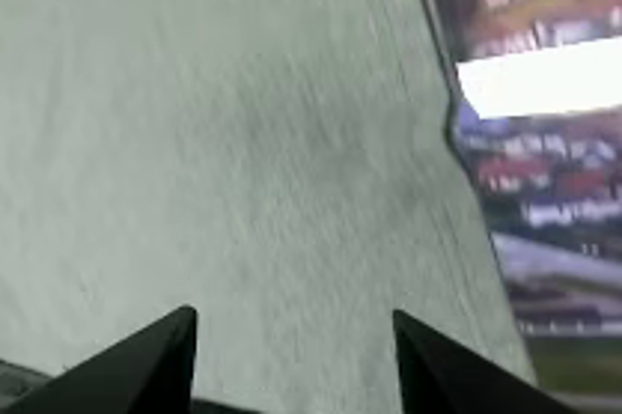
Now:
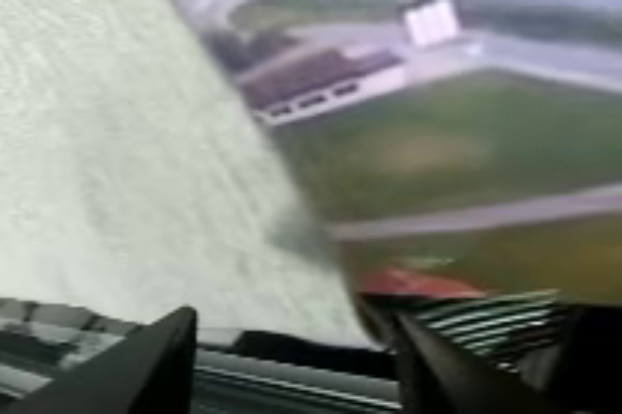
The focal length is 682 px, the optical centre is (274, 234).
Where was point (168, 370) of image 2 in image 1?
on the gripper
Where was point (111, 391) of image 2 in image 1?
on the gripper
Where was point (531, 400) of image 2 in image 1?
on the gripper
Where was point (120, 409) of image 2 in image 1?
on the gripper
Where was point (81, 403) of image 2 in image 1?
on the gripper
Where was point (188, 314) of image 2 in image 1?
on the gripper
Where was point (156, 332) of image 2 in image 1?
on the gripper
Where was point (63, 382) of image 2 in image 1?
on the gripper
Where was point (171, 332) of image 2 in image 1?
on the gripper
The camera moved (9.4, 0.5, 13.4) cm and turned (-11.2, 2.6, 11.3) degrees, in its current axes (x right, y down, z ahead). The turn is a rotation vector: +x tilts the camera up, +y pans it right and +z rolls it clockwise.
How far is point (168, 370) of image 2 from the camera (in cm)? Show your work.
Match in image 1: it moves with the camera, so can't triangulate
Estimated depth ≈ 14.0 cm
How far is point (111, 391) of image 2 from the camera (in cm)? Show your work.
Match in image 1: it moves with the camera, so can't triangulate
Estimated depth ≈ 11.6 cm
